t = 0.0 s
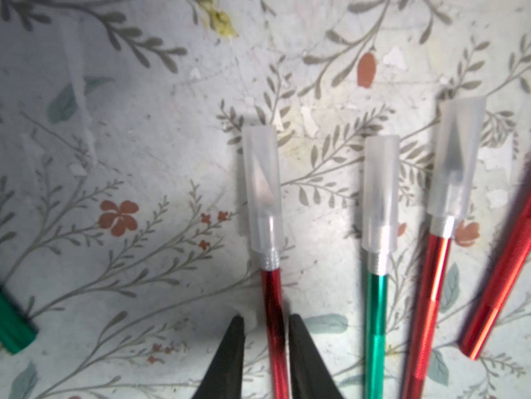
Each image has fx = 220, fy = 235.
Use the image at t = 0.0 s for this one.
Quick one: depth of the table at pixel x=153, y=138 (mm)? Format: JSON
{"value_mm": 77}
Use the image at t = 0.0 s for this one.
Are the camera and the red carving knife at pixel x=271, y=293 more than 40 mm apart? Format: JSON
{"value": true}
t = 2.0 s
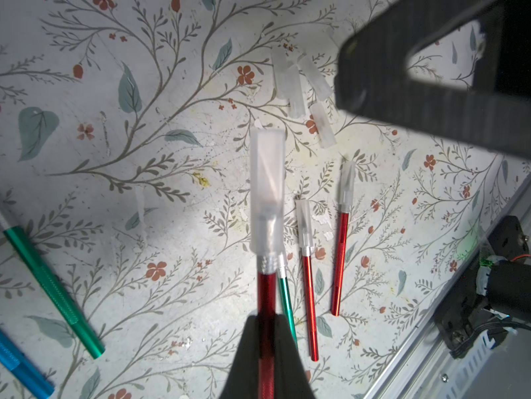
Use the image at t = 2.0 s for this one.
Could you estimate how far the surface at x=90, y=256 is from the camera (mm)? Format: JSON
{"value_mm": 151}
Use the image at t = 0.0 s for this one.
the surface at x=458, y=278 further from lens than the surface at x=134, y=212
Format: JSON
{"value": true}
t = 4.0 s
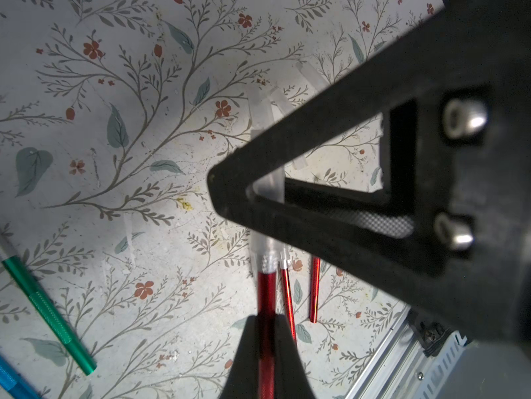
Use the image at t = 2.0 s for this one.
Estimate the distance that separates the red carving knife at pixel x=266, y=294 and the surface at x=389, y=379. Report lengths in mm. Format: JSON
{"value_mm": 267}
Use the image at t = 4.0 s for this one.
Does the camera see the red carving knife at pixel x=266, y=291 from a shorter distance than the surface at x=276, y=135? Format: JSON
{"value": false}
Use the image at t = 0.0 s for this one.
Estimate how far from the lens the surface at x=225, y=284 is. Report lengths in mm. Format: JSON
{"value_mm": 92}
